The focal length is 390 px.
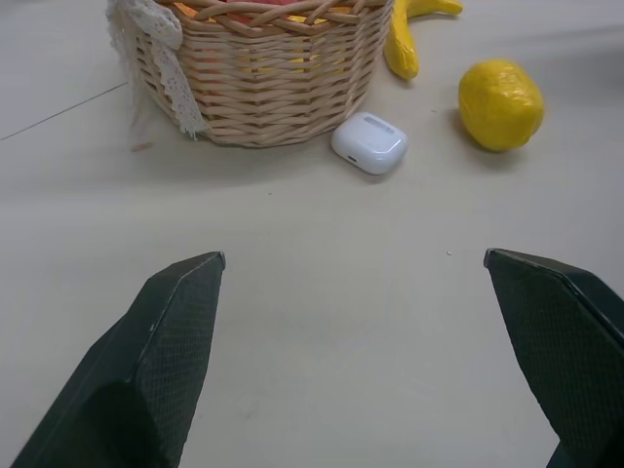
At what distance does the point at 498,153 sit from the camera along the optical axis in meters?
0.304

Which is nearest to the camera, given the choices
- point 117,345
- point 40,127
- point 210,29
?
point 117,345

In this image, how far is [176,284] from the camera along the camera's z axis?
0.072 metres

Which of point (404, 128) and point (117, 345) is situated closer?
point (117, 345)

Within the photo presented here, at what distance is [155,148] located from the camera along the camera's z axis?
0.295 meters

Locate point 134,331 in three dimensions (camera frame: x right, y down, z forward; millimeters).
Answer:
(-29, 16, 62)

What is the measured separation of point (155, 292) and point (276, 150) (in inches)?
9.41

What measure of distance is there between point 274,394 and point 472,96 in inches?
9.70

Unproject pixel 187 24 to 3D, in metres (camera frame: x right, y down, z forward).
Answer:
(-0.073, -0.124, 0.225)

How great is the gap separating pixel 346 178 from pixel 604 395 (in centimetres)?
23.2

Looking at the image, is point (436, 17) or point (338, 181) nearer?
point (338, 181)

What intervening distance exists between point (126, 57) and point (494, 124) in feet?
0.880

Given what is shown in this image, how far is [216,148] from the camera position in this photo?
0.297 metres

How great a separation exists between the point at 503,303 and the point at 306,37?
0.192 metres

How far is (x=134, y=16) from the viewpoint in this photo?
0.233 metres

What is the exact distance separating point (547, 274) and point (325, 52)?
200mm

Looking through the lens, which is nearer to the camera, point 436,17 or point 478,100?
point 478,100

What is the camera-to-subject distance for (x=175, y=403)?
66mm

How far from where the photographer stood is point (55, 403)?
56 millimetres

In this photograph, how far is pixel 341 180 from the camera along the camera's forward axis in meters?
0.281

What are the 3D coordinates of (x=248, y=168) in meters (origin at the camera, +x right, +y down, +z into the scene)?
(-0.047, -0.050, 0.286)

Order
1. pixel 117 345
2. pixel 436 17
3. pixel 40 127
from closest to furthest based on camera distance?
pixel 117 345 < pixel 40 127 < pixel 436 17

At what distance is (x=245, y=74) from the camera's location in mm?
240
